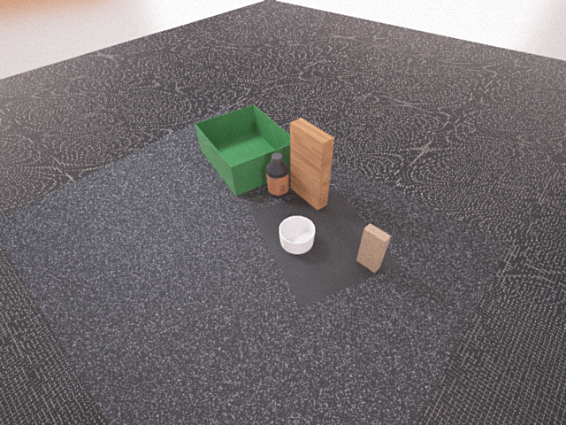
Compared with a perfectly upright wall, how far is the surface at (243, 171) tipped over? about 0 deg
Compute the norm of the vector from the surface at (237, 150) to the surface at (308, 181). about 36.1 cm
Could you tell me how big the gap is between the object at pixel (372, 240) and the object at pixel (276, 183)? about 28.8 cm
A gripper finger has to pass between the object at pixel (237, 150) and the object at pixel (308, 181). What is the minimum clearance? about 5.9 cm
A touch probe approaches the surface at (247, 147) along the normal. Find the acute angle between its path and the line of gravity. about 0 deg
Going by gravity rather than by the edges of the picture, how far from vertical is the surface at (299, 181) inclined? about 0 deg
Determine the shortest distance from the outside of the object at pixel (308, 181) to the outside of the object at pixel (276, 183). about 0.9 cm
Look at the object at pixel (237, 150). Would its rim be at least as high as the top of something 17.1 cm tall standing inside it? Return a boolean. false
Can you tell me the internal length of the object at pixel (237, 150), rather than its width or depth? about 27.3 cm
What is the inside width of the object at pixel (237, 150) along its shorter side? about 21.8 cm
